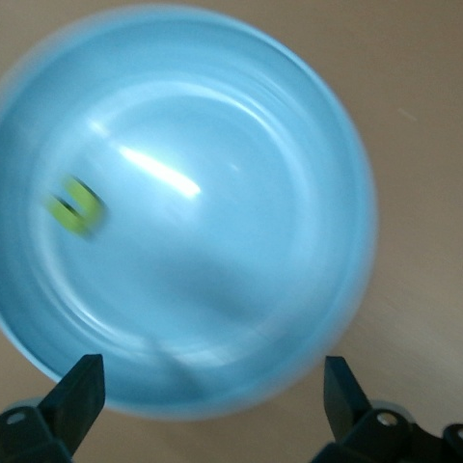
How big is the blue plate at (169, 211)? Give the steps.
True size ≈ 23.3 cm
Opposite edges: (19, 64), (317, 361)
Apparent size = √((317 − 19)² + (361 − 64)²) = 421 px
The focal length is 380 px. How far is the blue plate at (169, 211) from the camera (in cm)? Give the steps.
Depth = focal length × true size ÷ apparent size = 380 × 23.3 ÷ 421 = 21.0 cm
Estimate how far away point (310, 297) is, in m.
0.20
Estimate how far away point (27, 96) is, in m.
0.18
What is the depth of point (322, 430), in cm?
21.1
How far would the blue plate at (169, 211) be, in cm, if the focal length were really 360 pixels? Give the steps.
Depth = focal length × true size ÷ apparent size = 360 × 23.3 ÷ 421 = 19.9 cm
